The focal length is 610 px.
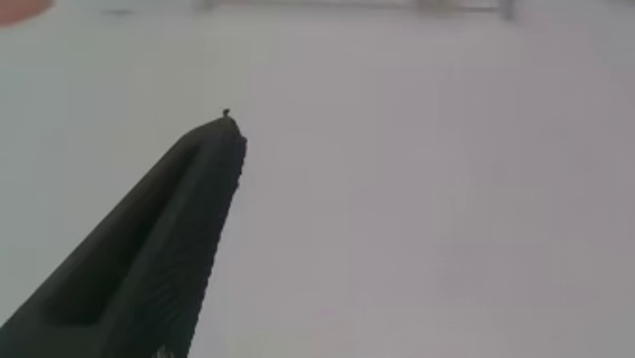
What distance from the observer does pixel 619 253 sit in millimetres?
272

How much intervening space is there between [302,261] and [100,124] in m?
0.168

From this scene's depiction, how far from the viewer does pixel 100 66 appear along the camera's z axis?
0.433 m

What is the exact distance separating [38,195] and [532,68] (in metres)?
0.303

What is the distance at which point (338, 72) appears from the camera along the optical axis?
40.6 cm

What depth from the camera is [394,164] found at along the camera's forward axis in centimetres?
33.5

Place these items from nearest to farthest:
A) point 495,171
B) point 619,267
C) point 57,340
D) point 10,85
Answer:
1. point 57,340
2. point 619,267
3. point 495,171
4. point 10,85

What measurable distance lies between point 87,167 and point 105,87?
3.10 inches

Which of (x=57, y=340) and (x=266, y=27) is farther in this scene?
(x=266, y=27)

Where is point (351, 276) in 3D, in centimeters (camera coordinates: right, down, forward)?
(1.6, 4.4, 28.0)

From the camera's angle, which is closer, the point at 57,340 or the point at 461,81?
the point at 57,340

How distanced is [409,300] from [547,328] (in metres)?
0.061

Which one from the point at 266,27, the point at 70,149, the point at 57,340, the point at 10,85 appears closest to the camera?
the point at 57,340

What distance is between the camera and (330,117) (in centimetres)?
37.0

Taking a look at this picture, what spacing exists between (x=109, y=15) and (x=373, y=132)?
0.802 feet

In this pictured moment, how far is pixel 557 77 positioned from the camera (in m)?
0.384

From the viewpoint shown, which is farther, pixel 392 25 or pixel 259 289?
pixel 392 25

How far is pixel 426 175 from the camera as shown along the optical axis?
326mm

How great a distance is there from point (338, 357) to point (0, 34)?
0.367 m

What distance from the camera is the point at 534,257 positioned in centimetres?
27.6

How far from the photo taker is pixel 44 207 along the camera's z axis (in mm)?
335

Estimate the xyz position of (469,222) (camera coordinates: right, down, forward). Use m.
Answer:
(0.076, 0.022, 0.297)

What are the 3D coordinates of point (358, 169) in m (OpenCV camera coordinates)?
(0.024, -0.005, 0.333)
